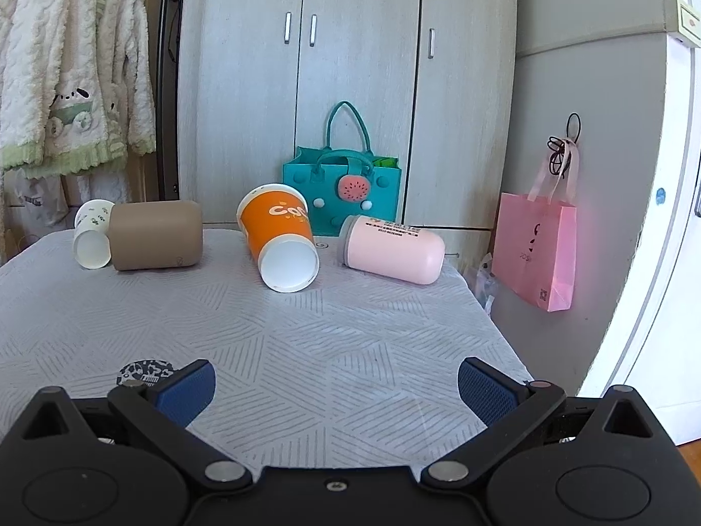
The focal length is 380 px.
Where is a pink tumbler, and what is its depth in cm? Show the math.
Pixel: (393, 249)
Edges: (384, 276), (397, 224)
Apparent span = sqrt((397 - 384)^2 + (276 - 224)^2) = 54 px
Actual span ≈ 5.9 cm
Depth = focal length * actual span / apparent span = 380 * 5.9 / 54 = 41.5 cm
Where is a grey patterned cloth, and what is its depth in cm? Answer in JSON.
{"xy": [229, 323], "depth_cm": 31.3}
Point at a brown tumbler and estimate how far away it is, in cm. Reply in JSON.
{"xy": [157, 235], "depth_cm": 36.4}
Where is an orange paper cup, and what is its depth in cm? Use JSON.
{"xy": [281, 236], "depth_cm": 35.5}
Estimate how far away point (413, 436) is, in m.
0.216
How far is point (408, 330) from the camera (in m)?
0.328
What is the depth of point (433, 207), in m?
1.178
